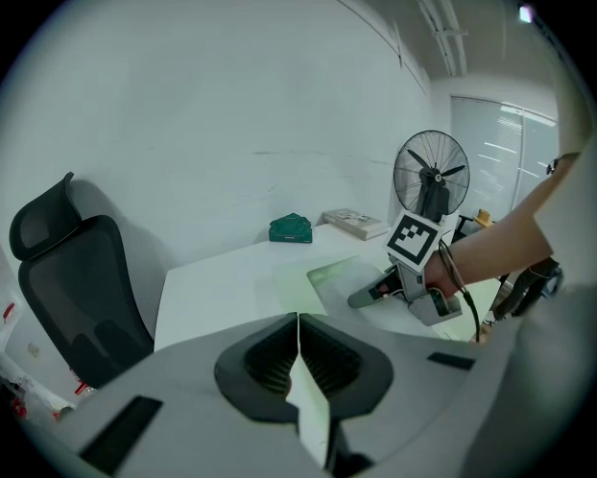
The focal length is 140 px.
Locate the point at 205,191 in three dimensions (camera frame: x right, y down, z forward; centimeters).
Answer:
(-29.4, -15.2, 40.3)

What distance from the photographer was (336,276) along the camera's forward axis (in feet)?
1.195

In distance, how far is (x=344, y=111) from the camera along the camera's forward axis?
556 mm

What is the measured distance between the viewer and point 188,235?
1.370 ft

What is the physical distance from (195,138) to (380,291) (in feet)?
1.932

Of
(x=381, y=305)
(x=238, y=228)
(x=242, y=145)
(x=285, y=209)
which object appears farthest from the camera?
(x=285, y=209)

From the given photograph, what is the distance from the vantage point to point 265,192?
0.517m

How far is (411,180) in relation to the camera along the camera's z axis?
41.82 inches

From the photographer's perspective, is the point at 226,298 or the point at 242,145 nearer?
the point at 226,298

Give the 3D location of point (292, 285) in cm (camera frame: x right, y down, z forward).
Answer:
(-1.5, 11.4, 34.2)

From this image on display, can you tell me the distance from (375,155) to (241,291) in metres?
1.048

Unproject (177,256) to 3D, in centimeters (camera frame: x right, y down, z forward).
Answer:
(-42.2, 6.1, 41.4)

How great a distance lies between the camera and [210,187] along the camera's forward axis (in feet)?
1.334

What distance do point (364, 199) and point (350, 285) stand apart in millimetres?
735

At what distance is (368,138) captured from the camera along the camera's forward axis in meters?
0.711

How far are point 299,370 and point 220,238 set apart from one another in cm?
46.5

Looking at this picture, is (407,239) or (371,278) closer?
(407,239)

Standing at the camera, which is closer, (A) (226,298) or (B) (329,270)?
(A) (226,298)

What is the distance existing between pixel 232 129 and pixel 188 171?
190 millimetres

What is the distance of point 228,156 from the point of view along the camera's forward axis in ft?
1.314

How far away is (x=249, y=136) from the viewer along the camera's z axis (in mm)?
406

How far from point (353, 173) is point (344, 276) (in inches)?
25.02

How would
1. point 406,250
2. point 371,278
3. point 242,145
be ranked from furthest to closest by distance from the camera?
1. point 242,145
2. point 371,278
3. point 406,250
